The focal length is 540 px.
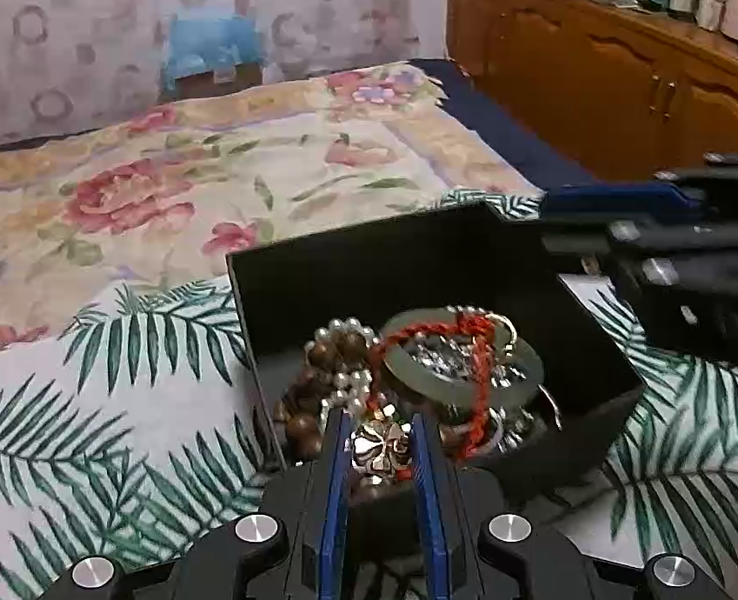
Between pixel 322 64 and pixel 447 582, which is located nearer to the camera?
pixel 447 582

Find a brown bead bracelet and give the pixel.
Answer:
[315,389]

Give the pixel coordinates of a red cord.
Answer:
[482, 362]

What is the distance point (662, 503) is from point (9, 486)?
292mm

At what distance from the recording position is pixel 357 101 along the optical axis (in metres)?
1.239

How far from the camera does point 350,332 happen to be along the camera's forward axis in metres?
0.241

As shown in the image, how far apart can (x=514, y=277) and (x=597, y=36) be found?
1.475m

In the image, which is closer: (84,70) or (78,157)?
(78,157)

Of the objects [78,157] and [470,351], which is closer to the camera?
[470,351]

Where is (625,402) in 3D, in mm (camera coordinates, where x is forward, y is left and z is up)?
(167, -88, -36)

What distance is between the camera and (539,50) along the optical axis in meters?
1.602

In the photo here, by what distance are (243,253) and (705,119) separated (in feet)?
4.357

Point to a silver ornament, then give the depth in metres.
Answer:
[380,458], 0.188 metres

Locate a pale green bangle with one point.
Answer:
[532,379]

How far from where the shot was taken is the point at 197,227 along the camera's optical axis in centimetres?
84.7

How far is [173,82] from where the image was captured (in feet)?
5.452

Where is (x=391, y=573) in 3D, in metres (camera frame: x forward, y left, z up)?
(0.179, -0.008, -0.101)

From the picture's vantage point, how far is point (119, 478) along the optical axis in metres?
0.205

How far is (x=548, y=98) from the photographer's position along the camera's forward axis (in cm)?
164.6

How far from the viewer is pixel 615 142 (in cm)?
143.4

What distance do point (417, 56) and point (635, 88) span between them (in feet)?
3.285
